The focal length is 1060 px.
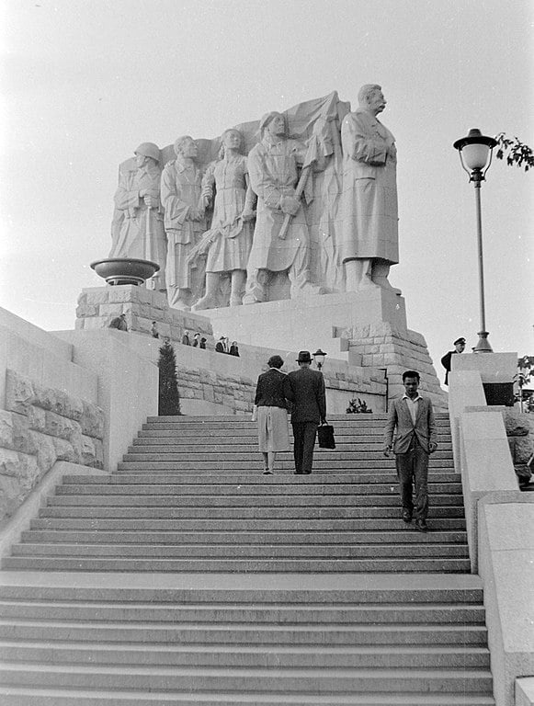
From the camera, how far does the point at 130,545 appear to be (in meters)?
8.23

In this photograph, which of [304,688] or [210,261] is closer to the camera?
[304,688]

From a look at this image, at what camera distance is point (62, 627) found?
21.4 ft

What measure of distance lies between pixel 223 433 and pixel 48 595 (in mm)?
5030

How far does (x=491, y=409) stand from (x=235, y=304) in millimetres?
18774

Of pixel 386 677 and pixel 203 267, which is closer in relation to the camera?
pixel 386 677

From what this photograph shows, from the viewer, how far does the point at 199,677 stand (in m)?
5.95

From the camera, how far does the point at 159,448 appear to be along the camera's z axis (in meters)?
11.5

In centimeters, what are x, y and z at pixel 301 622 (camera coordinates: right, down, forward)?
(21, 165, 649)

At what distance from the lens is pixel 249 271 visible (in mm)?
26922

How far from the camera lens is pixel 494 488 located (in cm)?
737

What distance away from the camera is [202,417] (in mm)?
13180

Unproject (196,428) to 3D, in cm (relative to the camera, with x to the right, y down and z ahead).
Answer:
(-81, 87, 1220)

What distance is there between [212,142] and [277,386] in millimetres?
20536

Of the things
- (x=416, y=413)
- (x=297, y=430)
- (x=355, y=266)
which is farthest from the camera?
(x=355, y=266)

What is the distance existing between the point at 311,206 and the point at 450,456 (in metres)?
17.3

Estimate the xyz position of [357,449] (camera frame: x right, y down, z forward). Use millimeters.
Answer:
(945, 998, 11008)

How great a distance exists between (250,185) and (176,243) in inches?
125

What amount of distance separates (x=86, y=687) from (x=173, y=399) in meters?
9.88

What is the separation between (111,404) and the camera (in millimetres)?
10969

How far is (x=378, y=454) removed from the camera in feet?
34.9

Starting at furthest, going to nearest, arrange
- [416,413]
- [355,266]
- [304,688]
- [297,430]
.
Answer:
[355,266]
[297,430]
[416,413]
[304,688]

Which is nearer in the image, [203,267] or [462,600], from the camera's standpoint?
[462,600]
